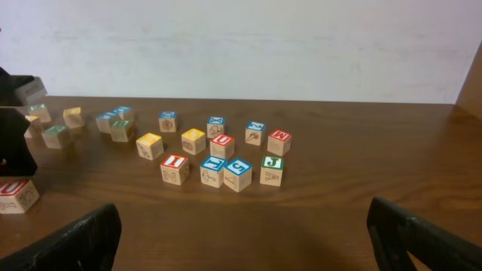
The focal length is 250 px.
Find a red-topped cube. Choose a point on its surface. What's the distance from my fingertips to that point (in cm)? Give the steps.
Where the fingertips would meet: pixel (238, 224), depth ≈ 9.5 cm
Red-topped cube: pixel (15, 194), depth ≈ 28.8 cm
Ahead = object depth - fingertip depth = 28.8 - 9.5 = 19.3 cm
Right of the fingertips ≈ -26.6 cm
Down from the fingertips ≈ 3.7 cm
Straight-line distance = √(ahead² + right² + down²) = √(19.3² + (-26.6)² + 3.7²) = 33.1 cm
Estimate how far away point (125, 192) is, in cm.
33.5
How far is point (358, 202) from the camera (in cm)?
32.5
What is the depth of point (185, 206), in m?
0.32
